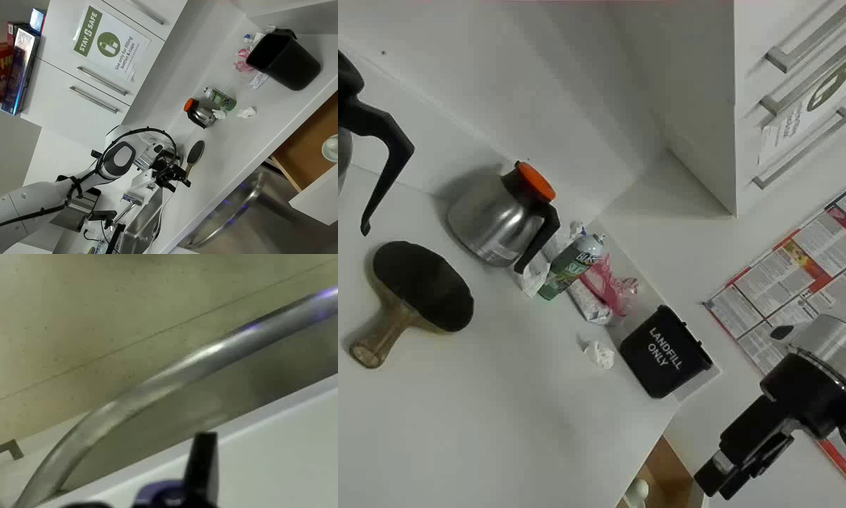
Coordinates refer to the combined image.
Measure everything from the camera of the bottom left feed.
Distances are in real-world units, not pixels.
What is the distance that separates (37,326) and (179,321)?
36.1 cm

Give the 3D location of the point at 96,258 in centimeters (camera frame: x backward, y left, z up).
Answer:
(-130.7, 18.0, 31.1)

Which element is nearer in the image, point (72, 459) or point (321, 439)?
point (321, 439)

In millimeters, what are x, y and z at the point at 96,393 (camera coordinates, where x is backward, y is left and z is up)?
(-1357, 188, -34)

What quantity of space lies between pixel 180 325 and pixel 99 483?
1016 mm

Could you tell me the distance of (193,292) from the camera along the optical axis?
4.319 ft

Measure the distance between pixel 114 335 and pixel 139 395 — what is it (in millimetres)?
949

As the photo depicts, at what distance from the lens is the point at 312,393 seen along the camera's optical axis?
31.6 cm

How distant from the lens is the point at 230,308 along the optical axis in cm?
132.1

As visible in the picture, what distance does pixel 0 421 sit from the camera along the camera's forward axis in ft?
4.485

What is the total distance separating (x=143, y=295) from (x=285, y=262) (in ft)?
1.281

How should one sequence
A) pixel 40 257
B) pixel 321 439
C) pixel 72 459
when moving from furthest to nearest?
1. pixel 40 257
2. pixel 72 459
3. pixel 321 439

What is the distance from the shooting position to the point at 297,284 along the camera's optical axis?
4.262ft

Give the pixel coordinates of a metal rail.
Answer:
(293, 326)

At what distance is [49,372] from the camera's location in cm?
134.8

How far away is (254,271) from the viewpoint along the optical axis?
130.4cm

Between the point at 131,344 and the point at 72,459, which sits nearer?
the point at 72,459

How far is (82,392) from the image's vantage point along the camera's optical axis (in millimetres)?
1356
